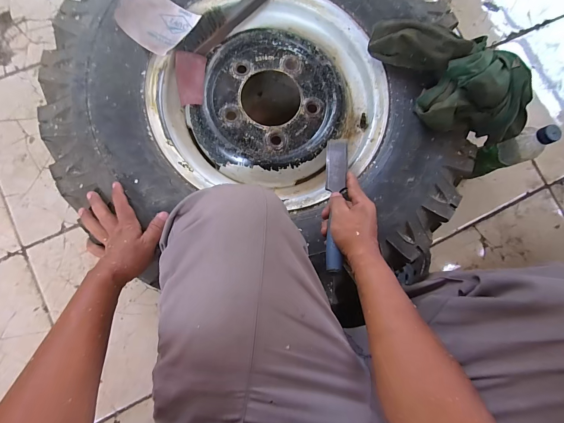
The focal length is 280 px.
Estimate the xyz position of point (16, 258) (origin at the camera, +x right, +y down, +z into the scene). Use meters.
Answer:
(-0.577, 0.102, 0.616)

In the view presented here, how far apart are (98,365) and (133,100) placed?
1.322 feet

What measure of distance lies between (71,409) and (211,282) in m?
0.173

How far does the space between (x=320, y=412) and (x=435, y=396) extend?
109 millimetres

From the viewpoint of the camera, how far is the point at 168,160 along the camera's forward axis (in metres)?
0.488

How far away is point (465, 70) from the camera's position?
1.421 feet

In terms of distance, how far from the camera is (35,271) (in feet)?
2.016

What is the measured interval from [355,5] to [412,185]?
369mm

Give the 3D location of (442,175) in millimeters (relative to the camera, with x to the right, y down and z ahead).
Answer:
(282, -63, 498)

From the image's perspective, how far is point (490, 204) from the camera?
72.7 cm

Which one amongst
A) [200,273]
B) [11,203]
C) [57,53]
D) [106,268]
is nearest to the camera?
[200,273]

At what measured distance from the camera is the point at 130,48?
48.8cm

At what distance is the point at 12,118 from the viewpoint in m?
0.658

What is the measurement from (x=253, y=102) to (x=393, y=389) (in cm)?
62.8

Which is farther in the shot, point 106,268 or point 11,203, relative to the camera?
point 11,203

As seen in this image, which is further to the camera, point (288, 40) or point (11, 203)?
point (11, 203)

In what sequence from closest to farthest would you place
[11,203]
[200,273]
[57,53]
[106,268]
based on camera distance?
[200,273] → [106,268] → [57,53] → [11,203]

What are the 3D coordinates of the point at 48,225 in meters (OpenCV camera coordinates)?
(-0.515, 0.030, 0.625)

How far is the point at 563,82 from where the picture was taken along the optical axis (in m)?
0.803

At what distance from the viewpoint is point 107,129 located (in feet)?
1.508

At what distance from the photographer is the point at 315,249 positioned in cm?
45.2

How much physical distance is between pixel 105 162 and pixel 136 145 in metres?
0.055

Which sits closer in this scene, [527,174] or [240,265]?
[240,265]
